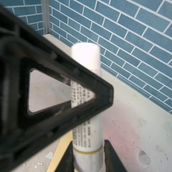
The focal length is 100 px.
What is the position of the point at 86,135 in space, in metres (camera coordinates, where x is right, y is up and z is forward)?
(0.001, -0.033, 0.067)

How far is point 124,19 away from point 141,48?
142mm

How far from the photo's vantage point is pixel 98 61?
72 mm

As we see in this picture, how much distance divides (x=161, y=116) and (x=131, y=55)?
0.314 meters

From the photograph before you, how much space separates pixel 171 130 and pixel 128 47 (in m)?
0.410

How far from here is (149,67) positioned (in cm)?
46.7

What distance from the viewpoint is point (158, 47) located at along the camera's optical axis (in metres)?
0.408

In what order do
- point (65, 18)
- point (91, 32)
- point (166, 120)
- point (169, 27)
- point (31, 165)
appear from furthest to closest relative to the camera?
point (65, 18) → point (91, 32) → point (166, 120) → point (169, 27) → point (31, 165)

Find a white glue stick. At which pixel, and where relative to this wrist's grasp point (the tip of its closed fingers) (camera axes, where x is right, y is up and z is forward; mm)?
(86,59), offset (-1, 72, -23)

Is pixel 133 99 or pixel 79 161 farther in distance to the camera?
pixel 133 99

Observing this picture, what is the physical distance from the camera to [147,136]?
0.374m

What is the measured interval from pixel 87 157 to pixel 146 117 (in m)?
0.465

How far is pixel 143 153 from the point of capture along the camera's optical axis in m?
0.331

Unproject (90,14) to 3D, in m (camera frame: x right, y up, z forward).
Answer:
(0.024, 0.336, 0.503)

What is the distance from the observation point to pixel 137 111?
0.441 m

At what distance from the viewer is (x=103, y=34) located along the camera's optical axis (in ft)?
1.701

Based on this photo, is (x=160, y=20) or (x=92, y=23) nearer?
(x=160, y=20)

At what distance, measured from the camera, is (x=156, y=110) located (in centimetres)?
47.3
